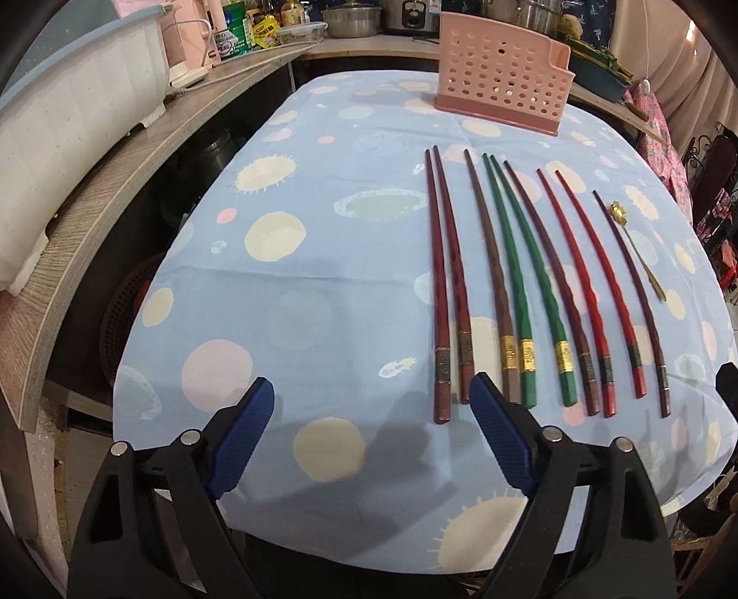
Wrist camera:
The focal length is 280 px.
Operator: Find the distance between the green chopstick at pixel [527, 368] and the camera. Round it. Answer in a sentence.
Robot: The green chopstick at pixel [527, 368] sits about 5 in away.
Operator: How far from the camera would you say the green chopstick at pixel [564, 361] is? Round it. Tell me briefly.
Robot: 5 in, roughly.
